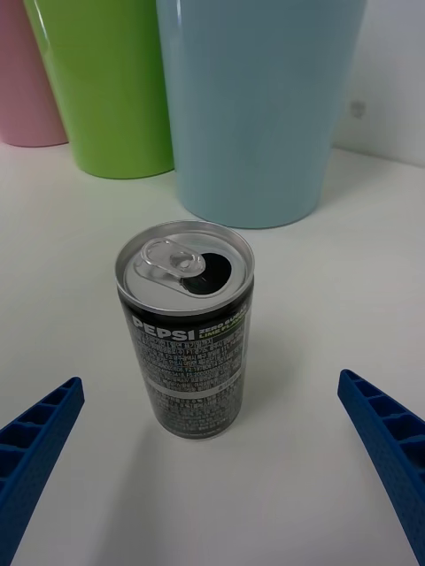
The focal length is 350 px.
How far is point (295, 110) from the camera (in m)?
0.251
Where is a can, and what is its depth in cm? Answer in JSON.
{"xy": [188, 329], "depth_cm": 11.8}
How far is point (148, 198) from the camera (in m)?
0.359
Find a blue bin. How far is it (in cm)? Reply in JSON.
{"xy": [252, 102], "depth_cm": 24.4}
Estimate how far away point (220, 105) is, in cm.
25.1
